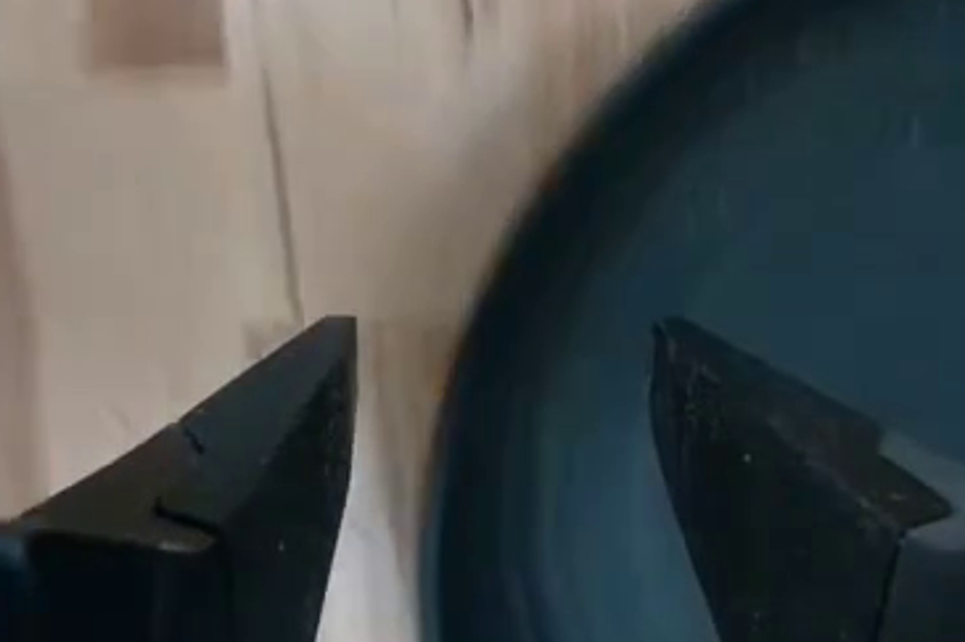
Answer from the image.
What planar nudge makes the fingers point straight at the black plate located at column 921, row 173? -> Shift 0.077 metres right and 0.009 metres up.
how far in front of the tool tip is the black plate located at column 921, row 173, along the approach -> Approximately 0.050 metres.
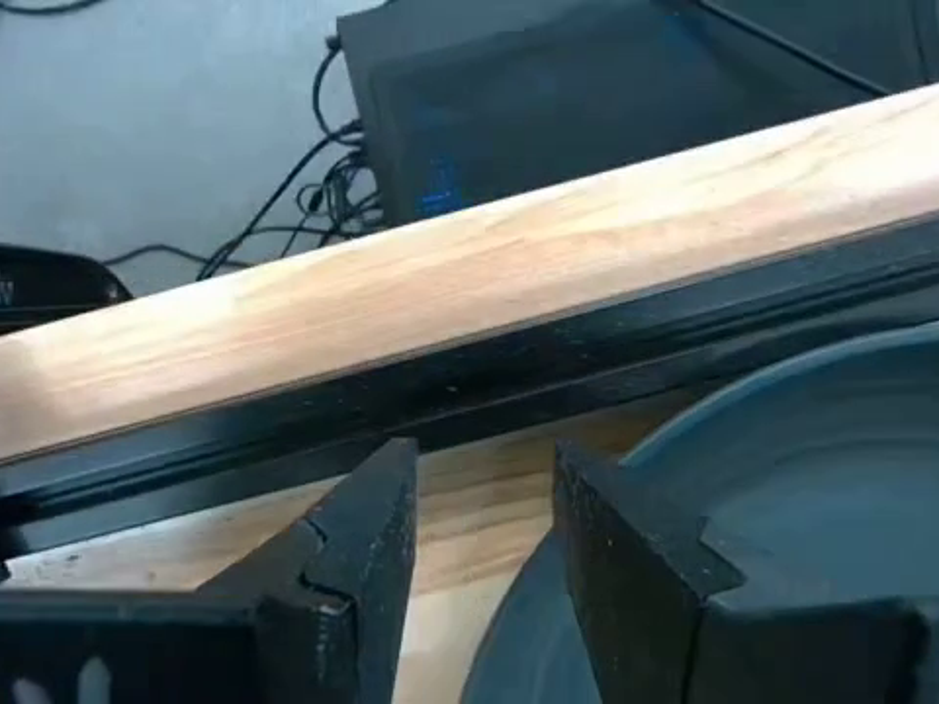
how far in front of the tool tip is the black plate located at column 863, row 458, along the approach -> Approximately 0.029 metres.
